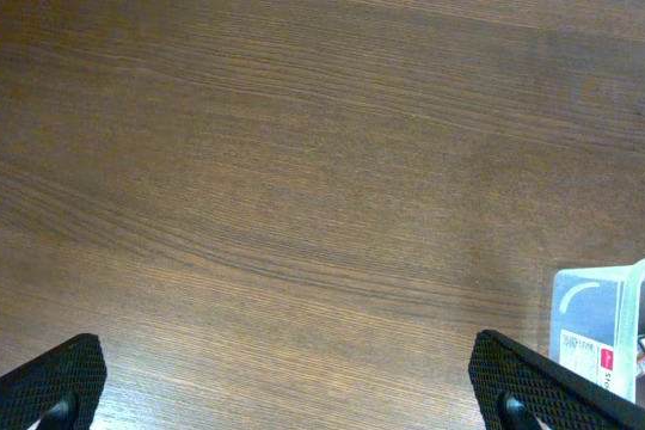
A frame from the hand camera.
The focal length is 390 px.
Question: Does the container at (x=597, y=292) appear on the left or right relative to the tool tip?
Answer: Right.

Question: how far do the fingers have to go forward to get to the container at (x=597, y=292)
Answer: Roughly 188 mm.

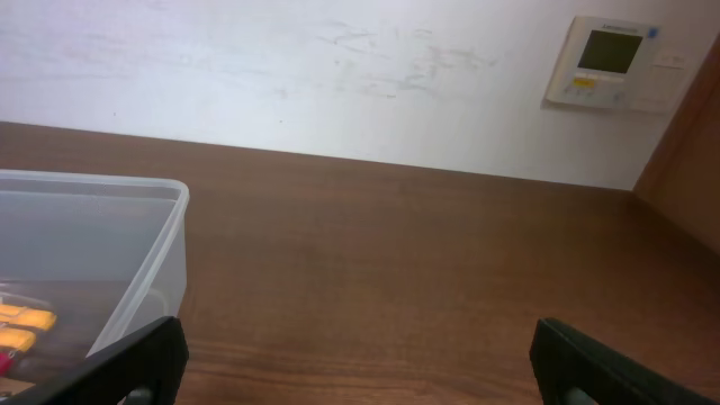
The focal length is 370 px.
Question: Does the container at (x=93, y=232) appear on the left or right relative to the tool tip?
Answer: Left.

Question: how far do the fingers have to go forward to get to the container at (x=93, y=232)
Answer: Roughly 184 mm.

